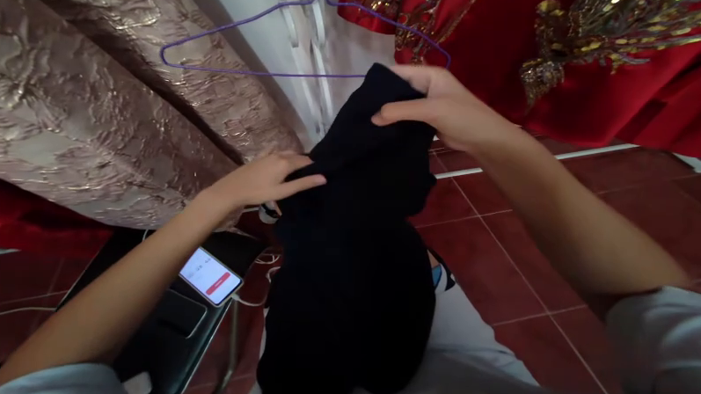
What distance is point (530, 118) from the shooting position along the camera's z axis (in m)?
0.364

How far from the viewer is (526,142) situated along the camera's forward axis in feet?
0.717

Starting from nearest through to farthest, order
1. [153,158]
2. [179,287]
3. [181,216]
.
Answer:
[181,216] → [153,158] → [179,287]

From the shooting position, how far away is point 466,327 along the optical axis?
46.0 centimetres

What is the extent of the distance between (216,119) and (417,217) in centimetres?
84.0

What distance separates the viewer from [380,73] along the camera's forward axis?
7.48 inches

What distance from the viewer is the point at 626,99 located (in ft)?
0.962

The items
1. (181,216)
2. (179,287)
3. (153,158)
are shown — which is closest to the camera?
(181,216)

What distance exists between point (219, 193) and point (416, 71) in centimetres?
27.4

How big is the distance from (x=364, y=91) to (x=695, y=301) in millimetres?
319

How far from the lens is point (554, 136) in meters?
0.368

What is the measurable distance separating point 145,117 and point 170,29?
173mm

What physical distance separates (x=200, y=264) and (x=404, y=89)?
2.136ft

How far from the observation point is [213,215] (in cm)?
32.0

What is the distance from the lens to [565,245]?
27.5cm

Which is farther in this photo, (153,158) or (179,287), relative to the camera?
(179,287)

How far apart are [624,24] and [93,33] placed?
0.601m

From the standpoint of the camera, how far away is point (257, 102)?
0.530m

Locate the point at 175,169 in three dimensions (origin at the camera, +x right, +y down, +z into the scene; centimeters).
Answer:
(-30.7, -6.4, 46.0)

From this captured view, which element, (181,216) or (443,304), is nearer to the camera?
(181,216)

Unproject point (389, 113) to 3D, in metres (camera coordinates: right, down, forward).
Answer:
(0.030, -0.086, 0.204)

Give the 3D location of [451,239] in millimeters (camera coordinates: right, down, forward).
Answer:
(384, 197, 1195)
